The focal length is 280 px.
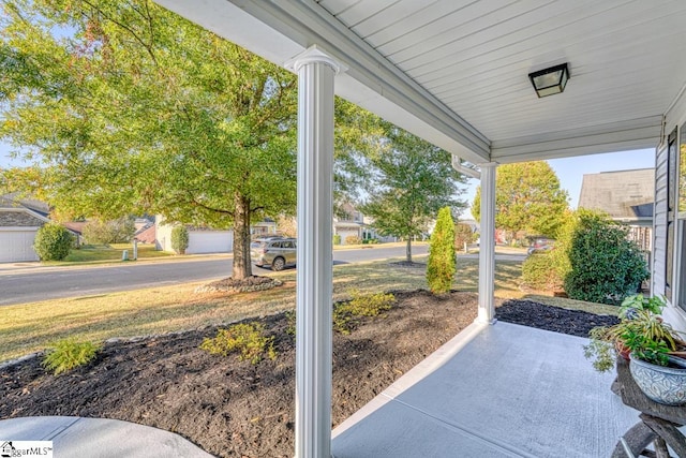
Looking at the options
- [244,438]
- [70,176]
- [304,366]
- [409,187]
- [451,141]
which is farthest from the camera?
[409,187]

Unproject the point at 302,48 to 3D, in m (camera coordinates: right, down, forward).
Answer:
(-0.20, -0.92, 1.43)

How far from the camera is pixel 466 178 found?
10.6m

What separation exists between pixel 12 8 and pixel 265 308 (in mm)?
4787

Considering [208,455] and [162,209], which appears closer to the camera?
[208,455]

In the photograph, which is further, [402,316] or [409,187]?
[409,187]

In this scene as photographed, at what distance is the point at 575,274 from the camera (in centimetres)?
598

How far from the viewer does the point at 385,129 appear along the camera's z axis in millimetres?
8633

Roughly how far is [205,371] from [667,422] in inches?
120

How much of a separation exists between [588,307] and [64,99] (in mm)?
8771

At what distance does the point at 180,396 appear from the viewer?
2.21 meters

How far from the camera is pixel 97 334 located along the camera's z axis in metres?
3.66

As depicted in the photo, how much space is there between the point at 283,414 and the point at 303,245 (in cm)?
144

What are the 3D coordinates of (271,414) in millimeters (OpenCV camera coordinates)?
(-522, 1359, 2053)

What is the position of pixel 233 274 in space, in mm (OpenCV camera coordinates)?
(-2561, 1050, 6531)

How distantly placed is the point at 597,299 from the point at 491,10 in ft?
22.2

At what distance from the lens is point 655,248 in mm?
3203

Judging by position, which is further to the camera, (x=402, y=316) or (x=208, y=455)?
(x=402, y=316)

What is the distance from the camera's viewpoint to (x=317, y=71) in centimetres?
148

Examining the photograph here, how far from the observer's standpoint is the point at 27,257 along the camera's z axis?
4199 millimetres

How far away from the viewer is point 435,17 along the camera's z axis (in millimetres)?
1506

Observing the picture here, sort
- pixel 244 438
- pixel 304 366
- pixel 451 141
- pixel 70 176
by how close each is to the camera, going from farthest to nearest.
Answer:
pixel 70 176 → pixel 451 141 → pixel 244 438 → pixel 304 366

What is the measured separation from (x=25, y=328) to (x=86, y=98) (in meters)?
3.10
